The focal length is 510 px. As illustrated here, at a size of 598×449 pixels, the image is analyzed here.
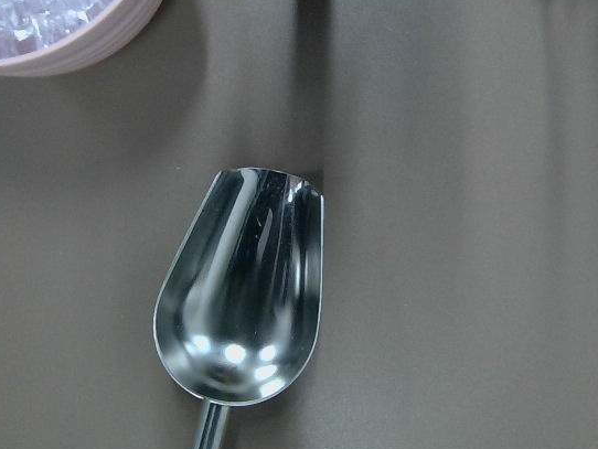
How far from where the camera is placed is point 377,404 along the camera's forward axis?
327 mm

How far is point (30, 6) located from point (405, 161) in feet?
0.805

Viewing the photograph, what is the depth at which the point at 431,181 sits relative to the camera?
0.330 m

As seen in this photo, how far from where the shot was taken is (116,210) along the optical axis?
1.119ft

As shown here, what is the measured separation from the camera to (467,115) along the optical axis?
330 mm

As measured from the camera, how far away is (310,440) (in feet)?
1.075

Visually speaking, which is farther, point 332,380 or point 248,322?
point 332,380

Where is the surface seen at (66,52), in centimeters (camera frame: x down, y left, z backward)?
(-8.9, 12.0, -26.4)

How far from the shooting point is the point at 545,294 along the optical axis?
324mm

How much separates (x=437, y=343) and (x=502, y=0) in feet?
0.736

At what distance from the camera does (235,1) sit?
34.2 cm

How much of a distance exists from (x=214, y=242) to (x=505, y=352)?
0.642 feet

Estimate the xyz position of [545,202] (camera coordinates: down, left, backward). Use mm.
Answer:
(-14, -156, -326)

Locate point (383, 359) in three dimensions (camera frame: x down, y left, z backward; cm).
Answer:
(8.7, -5.4, -32.8)

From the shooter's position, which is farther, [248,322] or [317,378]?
[317,378]

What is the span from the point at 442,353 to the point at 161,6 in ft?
0.968

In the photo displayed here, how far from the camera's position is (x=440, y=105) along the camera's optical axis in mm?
332

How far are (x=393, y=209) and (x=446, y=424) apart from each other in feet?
0.463

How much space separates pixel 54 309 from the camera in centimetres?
34.1

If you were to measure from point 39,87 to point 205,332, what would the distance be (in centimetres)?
20.6
